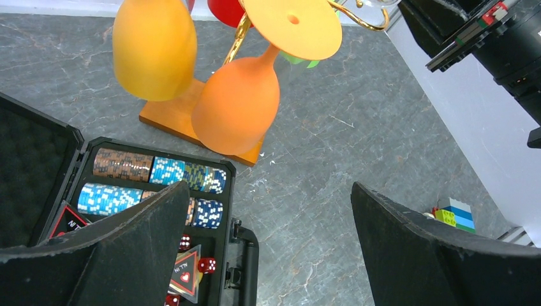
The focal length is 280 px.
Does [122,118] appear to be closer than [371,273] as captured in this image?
No

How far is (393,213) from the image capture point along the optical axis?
99mm

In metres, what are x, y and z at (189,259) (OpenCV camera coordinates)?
(-0.111, 0.137, 0.356)

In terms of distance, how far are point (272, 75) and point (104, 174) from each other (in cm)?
26.7

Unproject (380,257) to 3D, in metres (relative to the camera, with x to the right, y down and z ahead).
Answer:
(0.042, 0.041, 0.109)

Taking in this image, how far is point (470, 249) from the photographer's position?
6.3 centimetres

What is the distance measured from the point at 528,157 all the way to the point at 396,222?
84.1cm

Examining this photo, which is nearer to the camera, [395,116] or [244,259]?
[244,259]

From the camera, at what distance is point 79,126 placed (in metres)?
0.43

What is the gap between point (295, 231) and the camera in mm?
487

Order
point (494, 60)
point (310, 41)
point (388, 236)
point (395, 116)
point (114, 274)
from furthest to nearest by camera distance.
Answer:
point (395, 116) > point (494, 60) > point (310, 41) > point (388, 236) > point (114, 274)

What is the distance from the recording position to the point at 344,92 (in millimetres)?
698

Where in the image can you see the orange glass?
[235,105]

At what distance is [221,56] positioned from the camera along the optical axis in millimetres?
598

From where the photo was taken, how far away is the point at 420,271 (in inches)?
3.15

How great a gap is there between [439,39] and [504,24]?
0.04m

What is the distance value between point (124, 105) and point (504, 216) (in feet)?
3.10

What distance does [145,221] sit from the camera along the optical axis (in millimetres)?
96
